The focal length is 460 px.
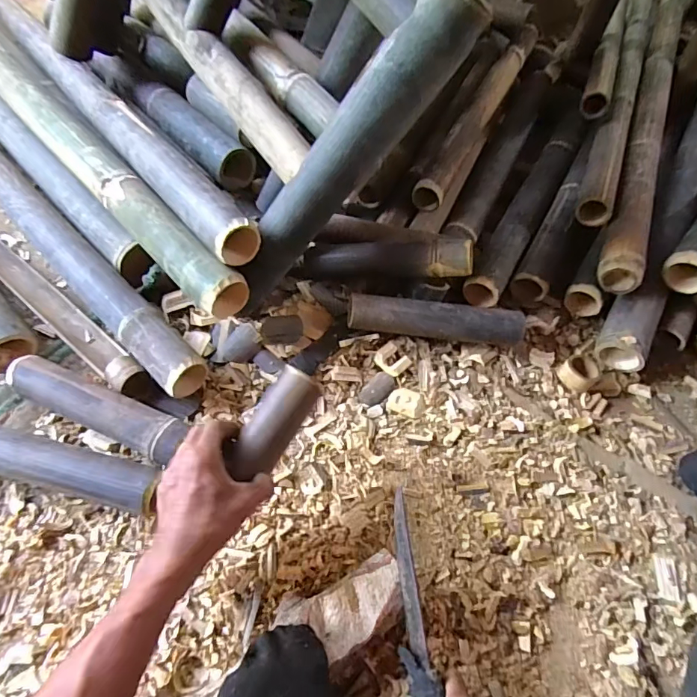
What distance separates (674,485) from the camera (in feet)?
2.13

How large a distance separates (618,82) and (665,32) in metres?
0.29

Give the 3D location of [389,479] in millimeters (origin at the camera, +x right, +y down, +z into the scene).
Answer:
(55, 177, 630)

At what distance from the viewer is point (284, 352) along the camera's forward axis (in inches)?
27.57

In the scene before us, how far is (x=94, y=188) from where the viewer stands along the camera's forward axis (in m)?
0.70

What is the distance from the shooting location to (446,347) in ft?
2.40

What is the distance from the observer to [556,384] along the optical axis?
721 mm

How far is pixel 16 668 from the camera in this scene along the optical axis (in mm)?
493

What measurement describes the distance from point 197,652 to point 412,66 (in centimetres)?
67.7

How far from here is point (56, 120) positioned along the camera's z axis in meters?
0.76

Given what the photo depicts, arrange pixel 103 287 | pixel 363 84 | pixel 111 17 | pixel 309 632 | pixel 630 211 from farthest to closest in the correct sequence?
pixel 111 17, pixel 630 211, pixel 103 287, pixel 363 84, pixel 309 632

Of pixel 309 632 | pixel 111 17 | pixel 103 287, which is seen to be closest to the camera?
pixel 309 632

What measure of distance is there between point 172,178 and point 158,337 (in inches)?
9.08

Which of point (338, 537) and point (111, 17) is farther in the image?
point (111, 17)

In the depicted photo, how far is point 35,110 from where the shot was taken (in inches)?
30.44

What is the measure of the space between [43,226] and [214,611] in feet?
2.05

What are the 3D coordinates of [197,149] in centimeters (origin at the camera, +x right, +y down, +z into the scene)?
(-27.5, -36.1, 84.3)

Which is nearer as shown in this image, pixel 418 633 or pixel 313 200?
pixel 418 633

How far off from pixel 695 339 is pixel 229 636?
0.82 meters

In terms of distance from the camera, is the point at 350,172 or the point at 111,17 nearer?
the point at 350,172

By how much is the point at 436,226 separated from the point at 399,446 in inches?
15.62

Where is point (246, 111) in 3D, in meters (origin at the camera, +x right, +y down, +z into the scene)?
(-0.138, -0.321, 0.627)

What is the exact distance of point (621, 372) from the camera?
74.0cm
